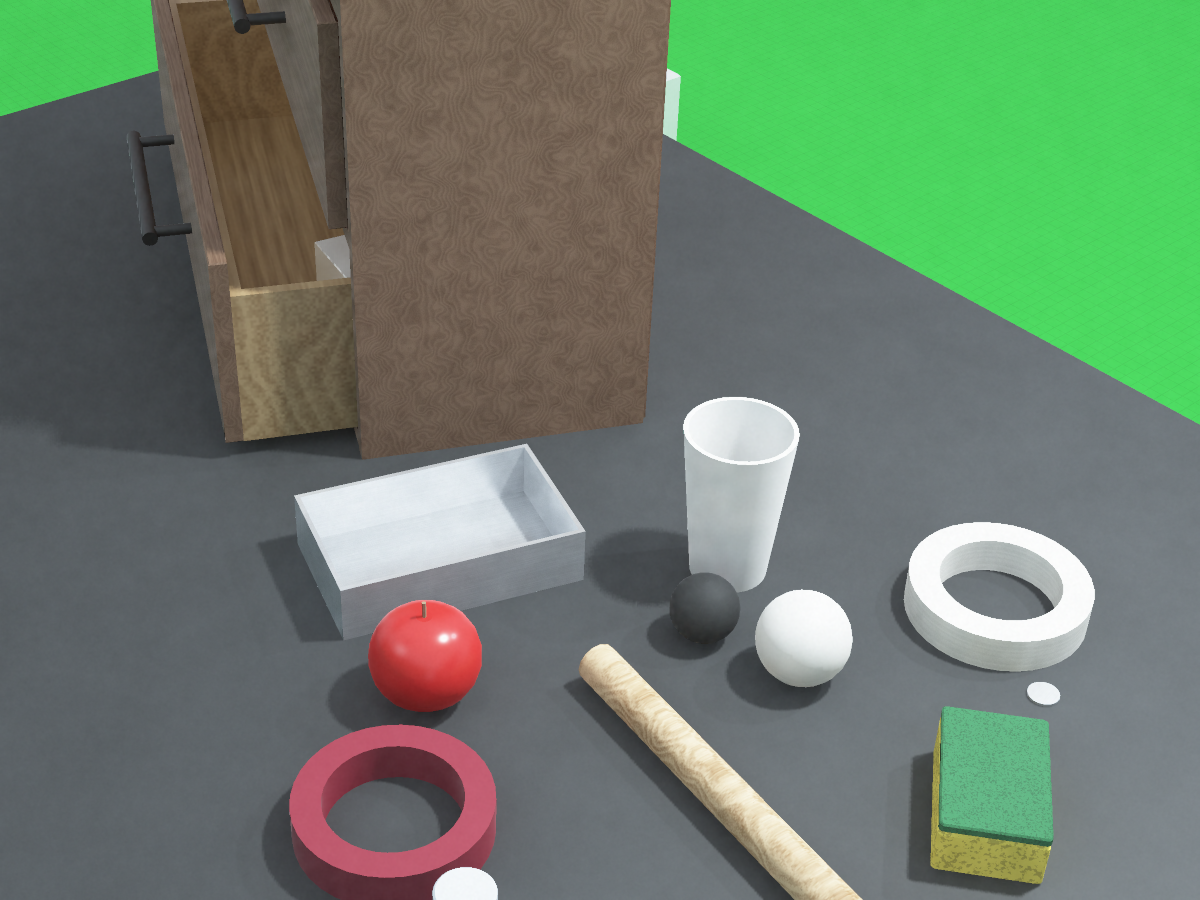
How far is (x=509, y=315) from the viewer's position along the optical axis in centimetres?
123.3

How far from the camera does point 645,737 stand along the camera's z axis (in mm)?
1048

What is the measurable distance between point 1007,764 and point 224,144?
0.907 meters

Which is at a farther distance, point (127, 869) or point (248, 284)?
point (248, 284)

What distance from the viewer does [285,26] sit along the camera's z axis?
1278 millimetres

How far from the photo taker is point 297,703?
1079 millimetres

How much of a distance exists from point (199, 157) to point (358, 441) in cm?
22.4

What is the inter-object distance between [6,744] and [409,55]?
1.503 feet

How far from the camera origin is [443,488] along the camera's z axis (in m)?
1.214

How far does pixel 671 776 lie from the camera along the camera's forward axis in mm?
1044

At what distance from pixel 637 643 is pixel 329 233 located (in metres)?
0.513

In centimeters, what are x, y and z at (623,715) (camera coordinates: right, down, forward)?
(1.3, 15.1, 106.2)

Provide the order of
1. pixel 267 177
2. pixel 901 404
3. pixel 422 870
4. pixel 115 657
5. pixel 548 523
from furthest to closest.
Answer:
pixel 267 177 → pixel 901 404 → pixel 548 523 → pixel 115 657 → pixel 422 870

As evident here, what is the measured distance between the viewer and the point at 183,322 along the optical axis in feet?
4.592

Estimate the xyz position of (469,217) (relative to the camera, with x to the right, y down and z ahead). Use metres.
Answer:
(-0.082, -0.147, 1.182)

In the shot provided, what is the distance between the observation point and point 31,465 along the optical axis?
125.2 centimetres

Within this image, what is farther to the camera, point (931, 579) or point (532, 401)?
point (532, 401)
